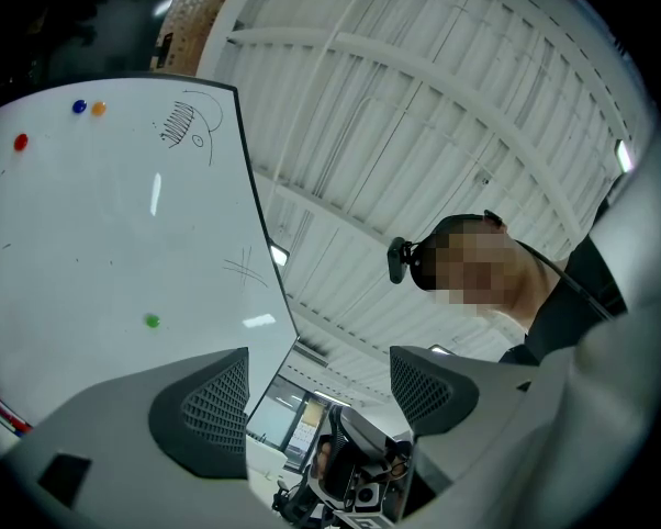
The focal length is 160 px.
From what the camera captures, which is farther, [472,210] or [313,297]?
[313,297]

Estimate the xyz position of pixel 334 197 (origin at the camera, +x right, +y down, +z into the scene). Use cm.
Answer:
(4.2, -68.6, 161.6)

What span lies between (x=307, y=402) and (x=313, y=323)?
3.901m

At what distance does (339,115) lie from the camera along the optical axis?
1.175 metres

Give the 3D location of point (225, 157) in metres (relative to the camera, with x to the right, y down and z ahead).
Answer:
(-0.308, -0.321, 0.392)

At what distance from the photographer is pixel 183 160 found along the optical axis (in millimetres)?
280

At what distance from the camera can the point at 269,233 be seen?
2.140m

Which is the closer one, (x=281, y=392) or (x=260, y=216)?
(x=260, y=216)

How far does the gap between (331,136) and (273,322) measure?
157.3cm

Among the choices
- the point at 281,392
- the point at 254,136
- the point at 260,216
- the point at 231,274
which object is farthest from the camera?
the point at 281,392

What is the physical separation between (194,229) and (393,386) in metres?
0.492

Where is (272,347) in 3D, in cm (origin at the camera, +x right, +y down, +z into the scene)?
(-27.1, 39.4, 70.9)

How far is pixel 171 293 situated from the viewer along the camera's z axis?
297 mm

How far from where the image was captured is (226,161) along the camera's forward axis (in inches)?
15.71

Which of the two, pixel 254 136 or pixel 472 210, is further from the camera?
pixel 254 136

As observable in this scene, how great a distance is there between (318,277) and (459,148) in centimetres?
209.6

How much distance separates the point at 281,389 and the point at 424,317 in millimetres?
4823

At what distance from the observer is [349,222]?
61.75 inches

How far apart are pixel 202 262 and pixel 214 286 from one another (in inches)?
3.21

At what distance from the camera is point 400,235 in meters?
1.596

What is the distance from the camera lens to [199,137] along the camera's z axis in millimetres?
298

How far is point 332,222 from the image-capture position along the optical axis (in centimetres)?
158.9

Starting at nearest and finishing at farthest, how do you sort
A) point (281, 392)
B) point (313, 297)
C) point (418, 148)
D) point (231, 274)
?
point (231, 274) < point (418, 148) < point (313, 297) < point (281, 392)
